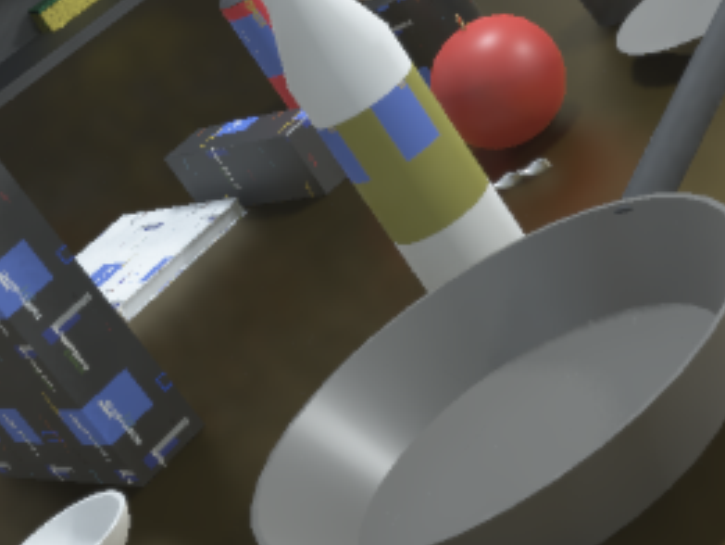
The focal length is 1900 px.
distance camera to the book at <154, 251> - 138.3 cm.
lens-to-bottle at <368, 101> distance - 95.7 cm.
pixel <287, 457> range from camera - 85.1 cm.
